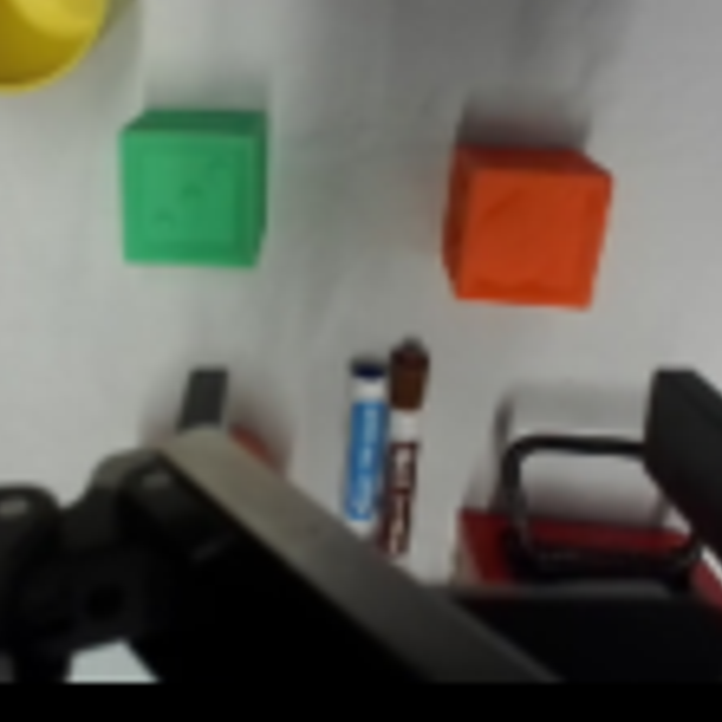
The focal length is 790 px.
Does pixel <523, 230> lie beyond 14 centimeters of the camera?
yes
distance from camera to pixel <172, 243>?
31.6 centimeters
Camera distance of pixel <504, 575>?
39.3 centimeters
What's the distance to pixel <250, 556> from the camera position?
9.3 centimeters
what depth is pixel <393, 3> at
32.6 centimeters
depth from camera for pixel <504, 113>
34.8 centimeters
What depth would a depth sensor at the camera report for pixel <712, 413>?
13.6 centimeters
